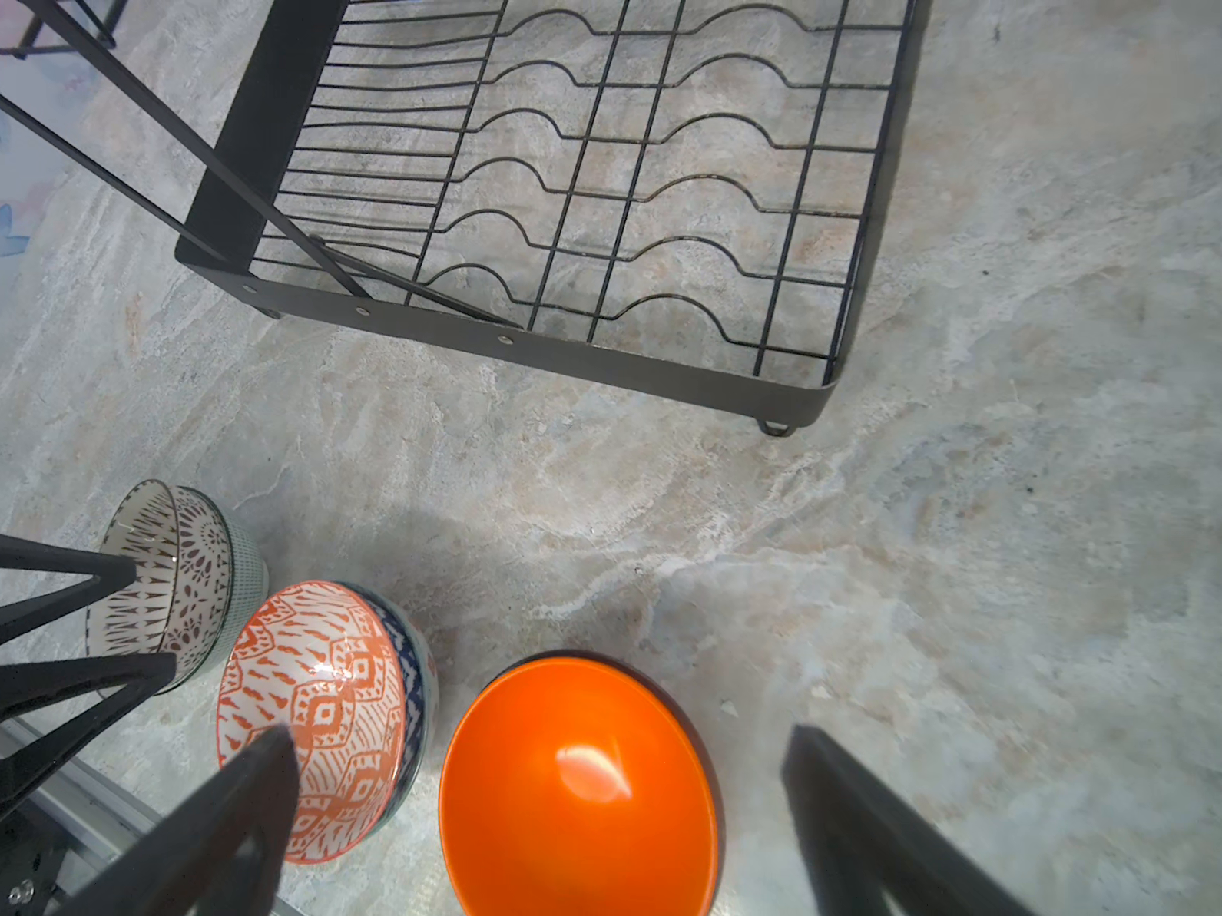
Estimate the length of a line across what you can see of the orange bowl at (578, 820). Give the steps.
True span: about 11.2 cm
Edge pixels: (440, 788), (710, 788)
Apparent span = 710 - 440 = 270 px
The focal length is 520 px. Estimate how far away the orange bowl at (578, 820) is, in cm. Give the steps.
Depth = focal length * true span / apparent span = 520 * 11.2 / 270 = 21.6 cm
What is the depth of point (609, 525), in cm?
28.9
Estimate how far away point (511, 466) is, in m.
0.315
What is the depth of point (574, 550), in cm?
29.3
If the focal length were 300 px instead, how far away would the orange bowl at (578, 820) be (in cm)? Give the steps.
Depth = focal length * true span / apparent span = 300 * 11.2 / 270 = 12.4 cm
